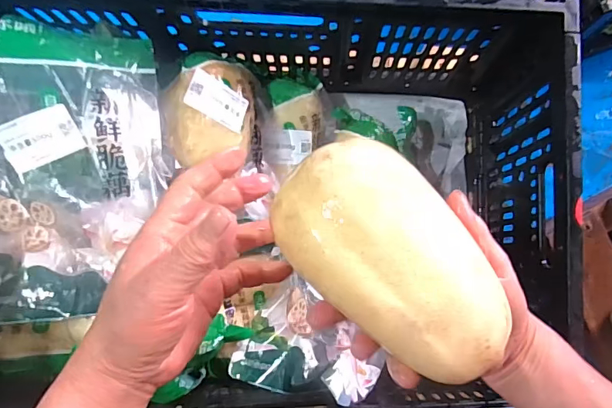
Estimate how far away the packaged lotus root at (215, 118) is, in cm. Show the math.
Endpoints: (193, 55), (193, 165)
Actual size ≈ 11.8 cm
Apparent size = 165 - 55 = 110 px
Focal length ≈ 450 px
Depth = focal length · actual size / apparent size = 450 · 11.8 / 110 = 48.3 cm
